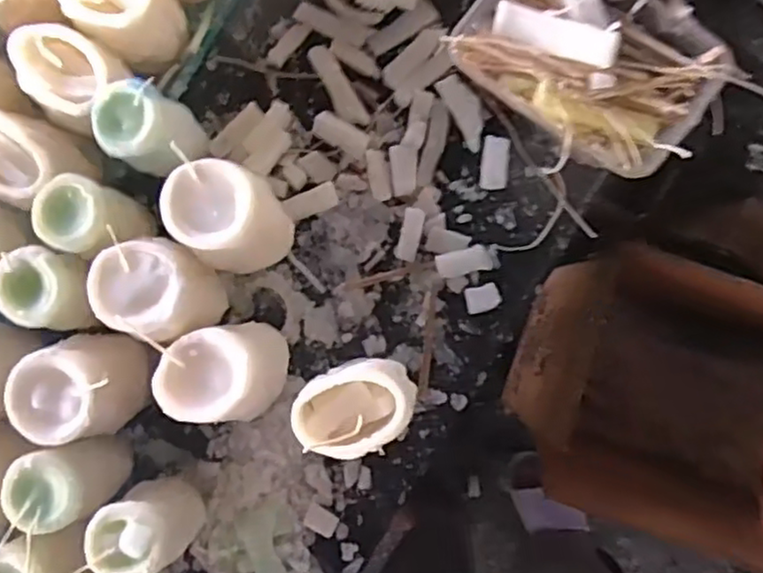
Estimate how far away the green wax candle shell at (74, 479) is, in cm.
48.8
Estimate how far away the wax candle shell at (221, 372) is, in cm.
47.3
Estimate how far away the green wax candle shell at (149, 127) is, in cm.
49.8
